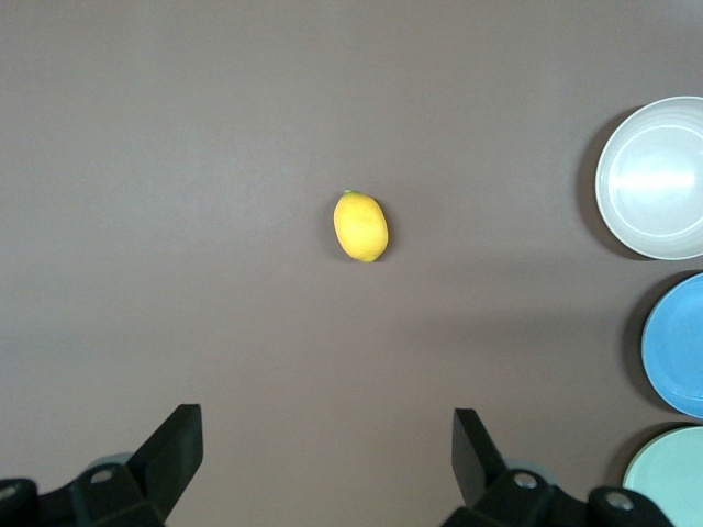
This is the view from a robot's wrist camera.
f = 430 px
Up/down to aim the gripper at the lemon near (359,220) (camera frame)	up
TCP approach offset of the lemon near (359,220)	0.346 m
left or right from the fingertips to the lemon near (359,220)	right
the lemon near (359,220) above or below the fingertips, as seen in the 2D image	above
